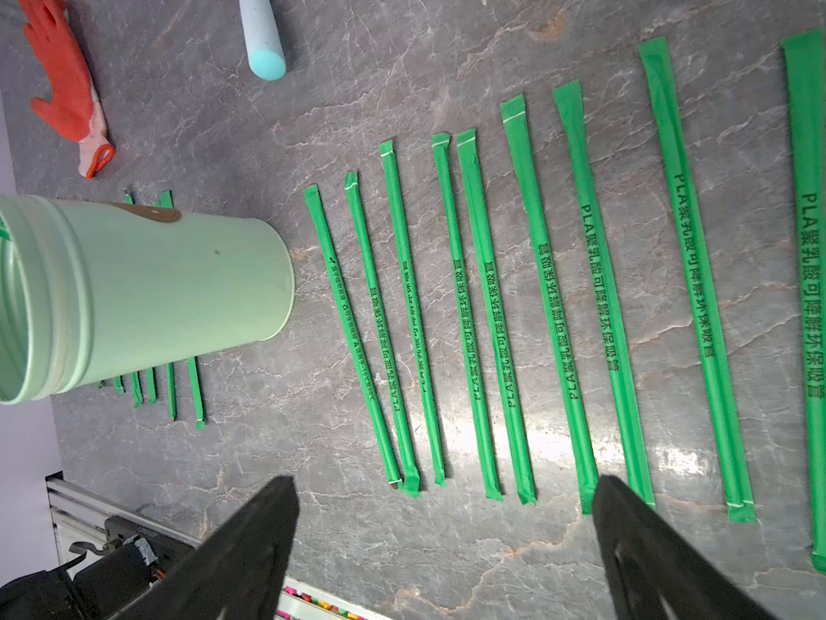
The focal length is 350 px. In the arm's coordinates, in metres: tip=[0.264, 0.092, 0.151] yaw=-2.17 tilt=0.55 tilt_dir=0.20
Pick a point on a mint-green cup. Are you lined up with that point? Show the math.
Mint-green cup: at (110, 291)
Going straight down, the gripper lands at: (532, 367)
Error right in the picture: about -0.207 m
Error up in the picture: about 0.045 m
Picture right, in the arm's axes = (cos(yaw), sin(yaw)) = (cos(-2.17), sin(-2.17)) = (-0.564, -0.826)
Picture up, in the arm's axes = (-sin(yaw), cos(yaw)) = (0.826, -0.564)
Move = error right * picture right + error up * picture up = -0.207 * (-0.564, -0.826) + 0.045 * (0.826, -0.564) = (0.154, 0.146) m
Goal = tip + move = (0.264, 0.092) + (0.154, 0.146) = (0.418, 0.238) m
Distance to move = sqrt(0.154^2 + 0.146^2) = 0.212 m
Lined up (within 0.02 m)? 0.212 >= 0.02, so no
